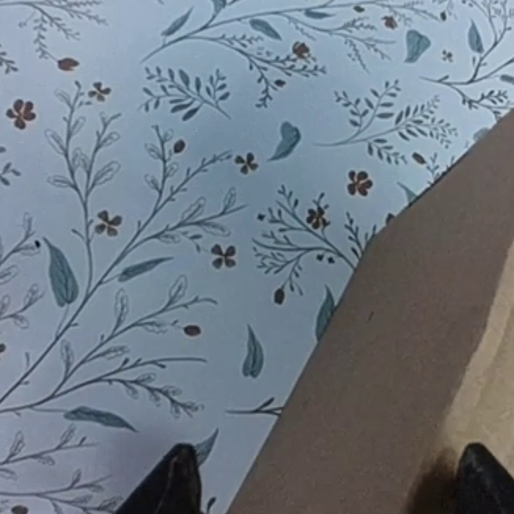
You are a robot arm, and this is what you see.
1. Shift needed to aim at the box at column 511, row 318, excluding any forward motion (cm)? Round it.
The end effector points straight at the box after shifting 4 cm right and 1 cm up.
